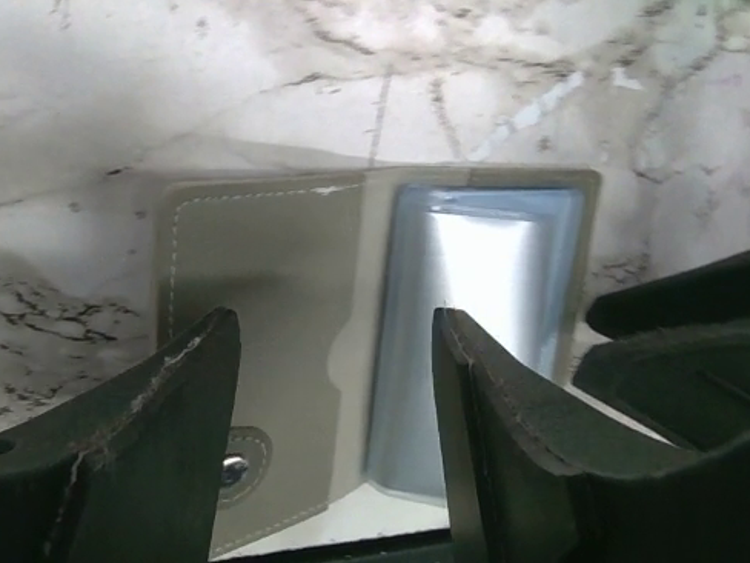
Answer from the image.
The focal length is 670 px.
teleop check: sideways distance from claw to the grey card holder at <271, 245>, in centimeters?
1.9 left
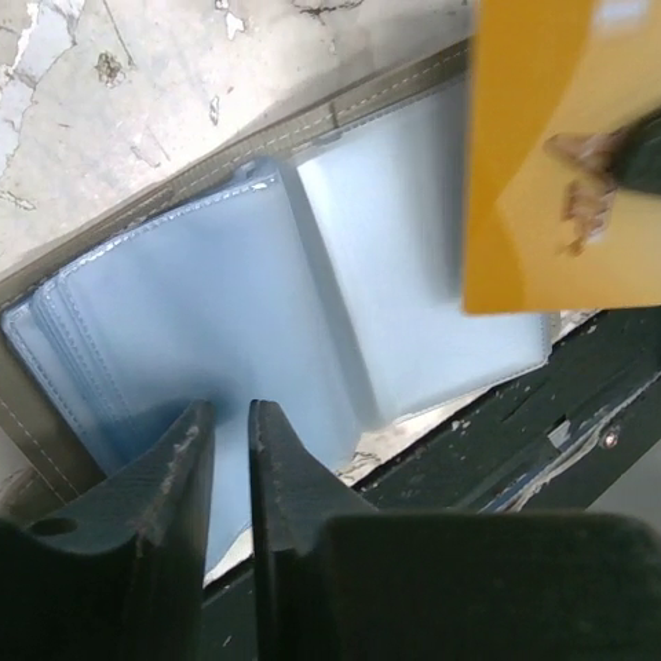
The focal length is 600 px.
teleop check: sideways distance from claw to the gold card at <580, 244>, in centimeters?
8.3 right
